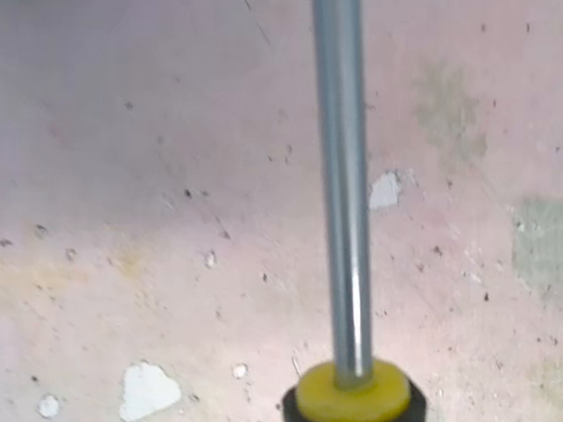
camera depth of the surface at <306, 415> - 7.7 centimetres
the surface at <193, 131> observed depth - 19.2 centimetres
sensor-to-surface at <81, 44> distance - 19.2 centimetres
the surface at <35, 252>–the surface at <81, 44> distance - 6.1 centimetres
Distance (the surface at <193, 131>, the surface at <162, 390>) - 7.9 centimetres
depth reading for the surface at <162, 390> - 19.8 centimetres
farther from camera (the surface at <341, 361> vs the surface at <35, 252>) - the surface at <35, 252>
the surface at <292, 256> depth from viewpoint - 19.2 centimetres
